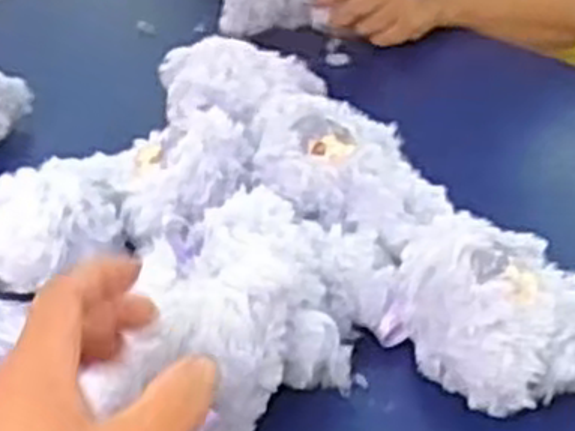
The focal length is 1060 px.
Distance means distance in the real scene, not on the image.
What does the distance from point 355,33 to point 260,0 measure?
0.278 ft

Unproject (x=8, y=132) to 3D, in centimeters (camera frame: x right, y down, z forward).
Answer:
(-20.0, -6.0, 75.1)

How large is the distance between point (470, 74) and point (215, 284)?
439mm

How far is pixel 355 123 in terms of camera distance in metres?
0.69

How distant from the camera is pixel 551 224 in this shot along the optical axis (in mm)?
880

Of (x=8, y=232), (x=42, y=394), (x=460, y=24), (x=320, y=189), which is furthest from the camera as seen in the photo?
(x=460, y=24)

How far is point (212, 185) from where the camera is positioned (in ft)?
2.05

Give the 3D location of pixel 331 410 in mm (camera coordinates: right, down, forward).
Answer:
(22, 100, 544)

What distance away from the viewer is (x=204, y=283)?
529mm

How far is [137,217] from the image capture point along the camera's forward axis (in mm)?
610

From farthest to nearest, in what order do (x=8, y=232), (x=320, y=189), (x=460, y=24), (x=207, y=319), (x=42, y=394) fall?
(x=460, y=24)
(x=320, y=189)
(x=8, y=232)
(x=207, y=319)
(x=42, y=394)

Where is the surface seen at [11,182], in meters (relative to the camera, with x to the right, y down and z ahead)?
(-0.156, -0.019, 0.590)

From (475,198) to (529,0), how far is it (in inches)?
6.55

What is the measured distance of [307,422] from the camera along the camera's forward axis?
538mm

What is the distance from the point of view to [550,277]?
56.3cm

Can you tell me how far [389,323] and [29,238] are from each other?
198 millimetres

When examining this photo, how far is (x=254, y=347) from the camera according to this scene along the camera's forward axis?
1.628ft

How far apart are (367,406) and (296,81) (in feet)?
0.89

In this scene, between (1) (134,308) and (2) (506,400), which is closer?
(1) (134,308)

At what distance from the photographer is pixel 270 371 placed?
50.7 cm

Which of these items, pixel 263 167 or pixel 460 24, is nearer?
pixel 263 167

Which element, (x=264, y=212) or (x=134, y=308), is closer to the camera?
(x=134, y=308)

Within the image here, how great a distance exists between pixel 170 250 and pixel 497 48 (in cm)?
43.6
